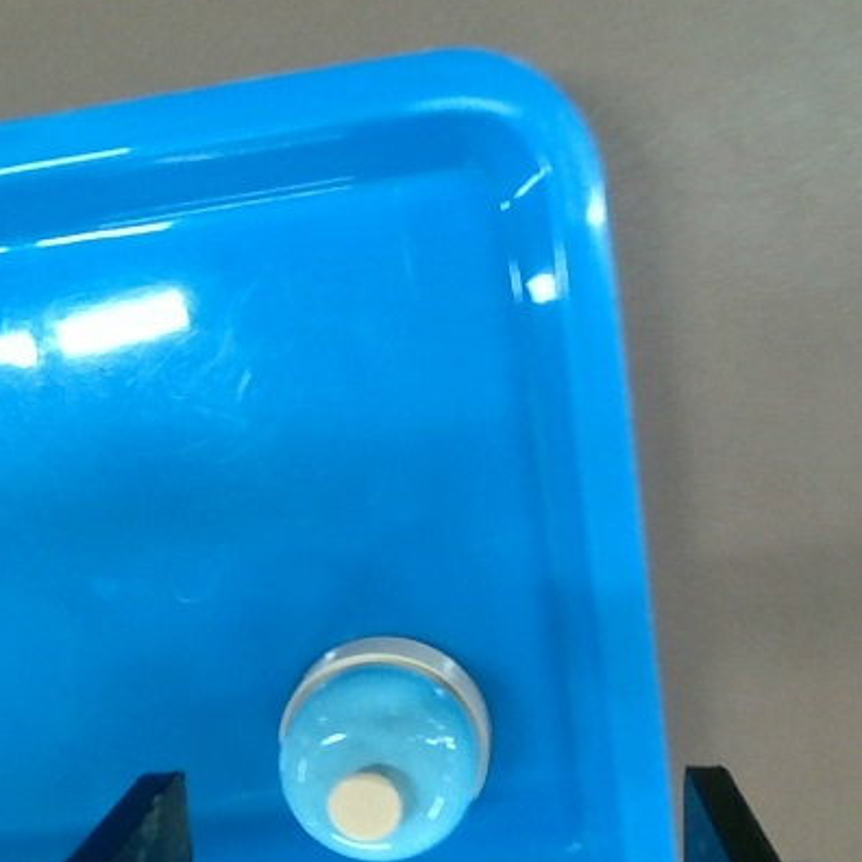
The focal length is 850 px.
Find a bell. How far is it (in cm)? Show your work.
Location: (382, 747)
Opposite edges: (385, 636), (385, 860)
Size in the image = 860 - 636 = 224 px
Actual size ~ 6.1 cm
Distance = focal length * actual size / size in the image = 850 * 6.1 / 224 = 23.1 cm
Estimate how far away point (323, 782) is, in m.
0.222
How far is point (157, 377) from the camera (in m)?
0.247
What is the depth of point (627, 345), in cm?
24.0
